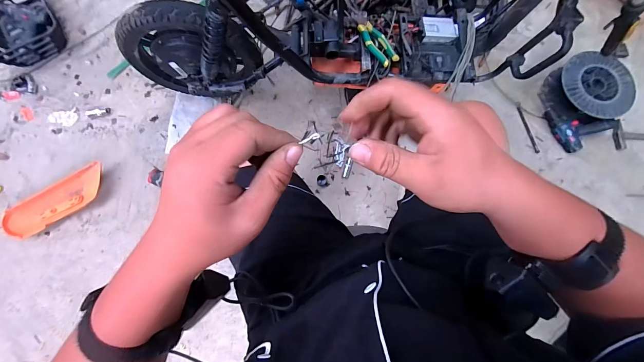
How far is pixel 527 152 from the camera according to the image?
3.971 feet

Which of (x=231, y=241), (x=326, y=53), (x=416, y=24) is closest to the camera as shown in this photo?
(x=231, y=241)

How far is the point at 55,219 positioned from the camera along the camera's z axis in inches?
39.50

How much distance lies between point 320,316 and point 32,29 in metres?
1.572

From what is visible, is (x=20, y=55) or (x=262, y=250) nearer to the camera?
(x=262, y=250)

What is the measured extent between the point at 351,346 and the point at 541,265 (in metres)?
0.176

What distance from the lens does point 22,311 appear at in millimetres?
1003

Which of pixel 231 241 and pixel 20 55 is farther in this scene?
pixel 20 55

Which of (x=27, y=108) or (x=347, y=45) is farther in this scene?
(x=27, y=108)

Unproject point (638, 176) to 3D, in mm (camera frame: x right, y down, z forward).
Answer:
(1425, -22, 1327)

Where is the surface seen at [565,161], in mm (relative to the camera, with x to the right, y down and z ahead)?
(998, -79, 1210)

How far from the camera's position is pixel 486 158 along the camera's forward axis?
20.4 centimetres

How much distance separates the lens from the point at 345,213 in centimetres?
107.7

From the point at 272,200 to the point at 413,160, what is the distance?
10.4cm

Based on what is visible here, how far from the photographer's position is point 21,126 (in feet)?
3.568

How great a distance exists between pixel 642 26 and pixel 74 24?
2.593 m

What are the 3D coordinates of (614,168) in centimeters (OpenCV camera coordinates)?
(127.5, -5.3, 128.4)

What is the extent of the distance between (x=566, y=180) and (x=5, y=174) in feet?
6.896

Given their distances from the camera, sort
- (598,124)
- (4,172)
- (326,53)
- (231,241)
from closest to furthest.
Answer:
(231,241) → (326,53) → (4,172) → (598,124)

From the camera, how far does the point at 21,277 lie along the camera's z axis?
99.2 centimetres

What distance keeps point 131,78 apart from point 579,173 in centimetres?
183.4

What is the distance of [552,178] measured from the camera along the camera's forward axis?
1.201 meters

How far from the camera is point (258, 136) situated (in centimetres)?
19.3
